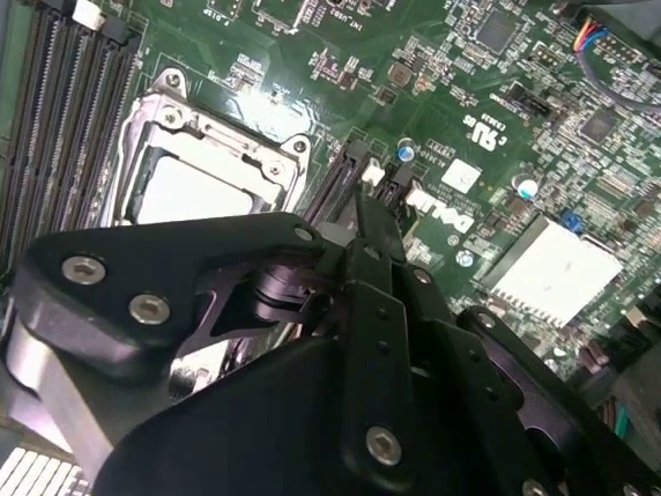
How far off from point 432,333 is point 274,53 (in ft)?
0.409

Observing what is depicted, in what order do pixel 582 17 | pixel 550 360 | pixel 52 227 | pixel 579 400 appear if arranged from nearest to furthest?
pixel 579 400 < pixel 582 17 < pixel 52 227 < pixel 550 360

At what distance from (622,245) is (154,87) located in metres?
0.216

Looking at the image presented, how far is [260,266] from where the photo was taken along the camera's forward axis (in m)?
0.106

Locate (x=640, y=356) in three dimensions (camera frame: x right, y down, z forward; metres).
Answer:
(0.145, 0.051, 0.210)

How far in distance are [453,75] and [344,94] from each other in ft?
0.139

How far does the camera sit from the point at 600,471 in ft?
0.282

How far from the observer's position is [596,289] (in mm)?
209

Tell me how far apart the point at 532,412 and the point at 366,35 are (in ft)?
0.452

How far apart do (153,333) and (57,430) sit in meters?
0.027

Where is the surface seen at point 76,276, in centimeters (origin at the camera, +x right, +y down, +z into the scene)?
(-4.0, 0.5, 7.2)

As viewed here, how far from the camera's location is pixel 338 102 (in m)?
0.182

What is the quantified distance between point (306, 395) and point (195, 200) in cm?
14.2

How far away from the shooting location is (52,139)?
193mm

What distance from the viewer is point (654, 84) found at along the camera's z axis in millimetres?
174

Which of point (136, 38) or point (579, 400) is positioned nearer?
point (579, 400)

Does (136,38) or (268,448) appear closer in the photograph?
(268,448)

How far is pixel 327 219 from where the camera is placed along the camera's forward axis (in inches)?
8.14

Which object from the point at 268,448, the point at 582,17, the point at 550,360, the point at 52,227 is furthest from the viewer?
the point at 550,360

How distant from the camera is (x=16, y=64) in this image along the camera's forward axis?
17.8 cm

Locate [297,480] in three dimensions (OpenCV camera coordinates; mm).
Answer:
(-4, 31, 61)

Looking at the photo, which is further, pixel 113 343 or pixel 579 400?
pixel 579 400

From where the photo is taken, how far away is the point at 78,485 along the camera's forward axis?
246mm
